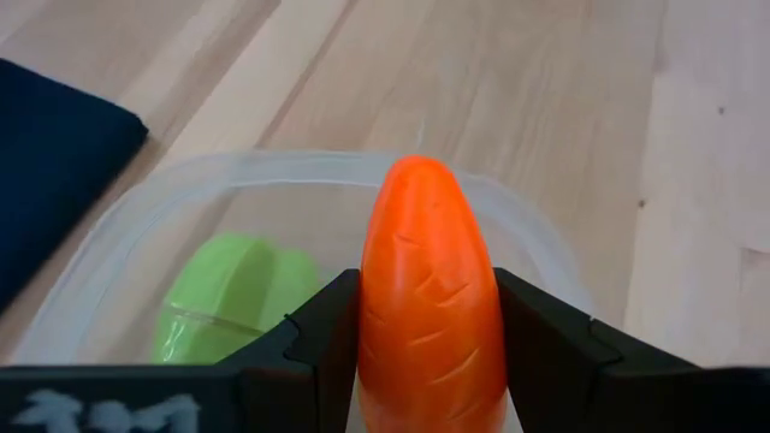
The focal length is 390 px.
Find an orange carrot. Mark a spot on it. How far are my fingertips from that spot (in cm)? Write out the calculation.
Where the fingertips would meet: pixel (424, 284), depth ~ 10.9 cm
Orange carrot: pixel (428, 289), depth ~ 8.4 cm
Ahead = object depth - fingertip depth = 8.4 - 10.9 = -2.5 cm
Right of the fingertips ~ -0.1 cm
Down from the fingertips ~ -0.3 cm
Distance = sqrt(ahead**2 + right**2 + down**2) = sqrt((-2.5)**2 + (-0.1)**2 + (-0.3)**2) = 2.5 cm
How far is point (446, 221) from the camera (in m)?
0.092
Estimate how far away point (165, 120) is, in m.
0.211
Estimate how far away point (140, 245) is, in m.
0.178
